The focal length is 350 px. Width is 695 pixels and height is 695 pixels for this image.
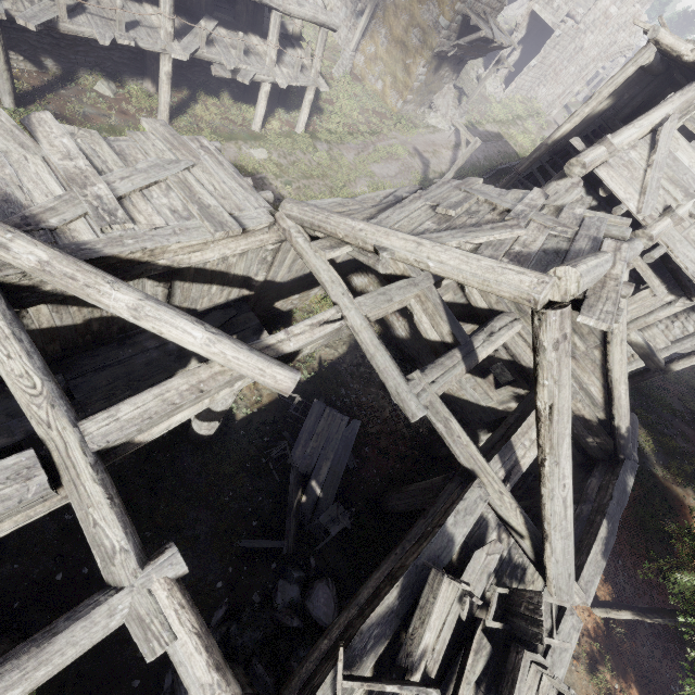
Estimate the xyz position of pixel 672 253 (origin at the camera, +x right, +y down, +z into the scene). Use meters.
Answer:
(8.35, -2.41, 8.92)

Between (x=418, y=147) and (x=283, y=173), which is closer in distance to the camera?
(x=283, y=173)

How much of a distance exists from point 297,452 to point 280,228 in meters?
5.56

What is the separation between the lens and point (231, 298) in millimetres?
8914

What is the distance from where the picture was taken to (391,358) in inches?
257

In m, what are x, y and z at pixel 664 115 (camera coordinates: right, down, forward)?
(9.00, -6.59, 9.88)

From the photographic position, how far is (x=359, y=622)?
14.6 feet

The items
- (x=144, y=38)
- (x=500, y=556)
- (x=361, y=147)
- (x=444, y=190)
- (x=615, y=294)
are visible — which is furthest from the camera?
(x=361, y=147)

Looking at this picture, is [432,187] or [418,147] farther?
[418,147]

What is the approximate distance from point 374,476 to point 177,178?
852cm

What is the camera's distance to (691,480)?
45.5ft

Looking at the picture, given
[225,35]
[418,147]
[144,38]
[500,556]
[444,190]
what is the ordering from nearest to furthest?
1. [500,556]
2. [444,190]
3. [144,38]
4. [225,35]
5. [418,147]

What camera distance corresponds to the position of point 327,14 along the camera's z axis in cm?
1452

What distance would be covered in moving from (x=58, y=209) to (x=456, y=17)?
82.5ft

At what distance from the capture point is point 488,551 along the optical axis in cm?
545

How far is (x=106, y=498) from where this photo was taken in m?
3.80

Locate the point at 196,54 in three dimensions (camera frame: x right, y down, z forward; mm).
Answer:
(-5643, -10902, 12945)

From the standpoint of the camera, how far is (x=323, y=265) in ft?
22.1

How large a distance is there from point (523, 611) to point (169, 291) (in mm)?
8072

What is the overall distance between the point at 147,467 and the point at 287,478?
3271 mm

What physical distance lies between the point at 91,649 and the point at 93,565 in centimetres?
133

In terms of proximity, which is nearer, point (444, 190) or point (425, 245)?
point (425, 245)

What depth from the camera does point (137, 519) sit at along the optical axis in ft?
24.3
